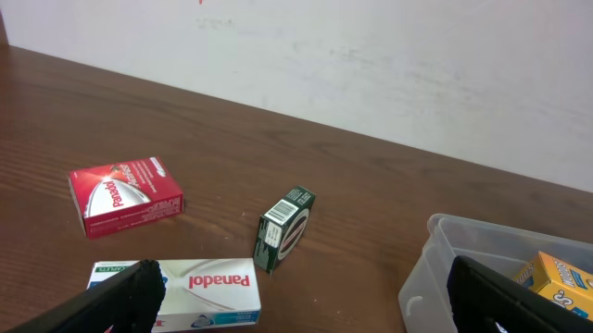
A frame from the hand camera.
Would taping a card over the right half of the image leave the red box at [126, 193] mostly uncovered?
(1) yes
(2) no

1

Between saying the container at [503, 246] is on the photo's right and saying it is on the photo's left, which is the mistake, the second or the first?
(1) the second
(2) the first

1

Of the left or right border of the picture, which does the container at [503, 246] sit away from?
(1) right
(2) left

2

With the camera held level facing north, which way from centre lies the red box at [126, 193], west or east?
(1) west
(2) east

1

